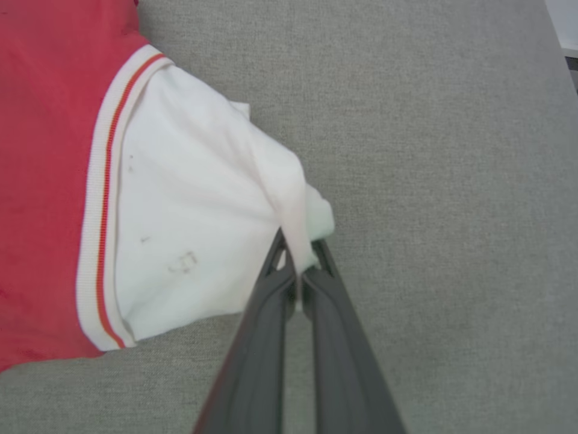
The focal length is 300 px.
The z-distance from the camera to the sleeve near (194, 229) is 12.3 centimeters.
The point at (131, 367) sits 15.6 centimeters from the camera.
The point at (132, 290) lies at roughly 12.7 centimeters from the camera.
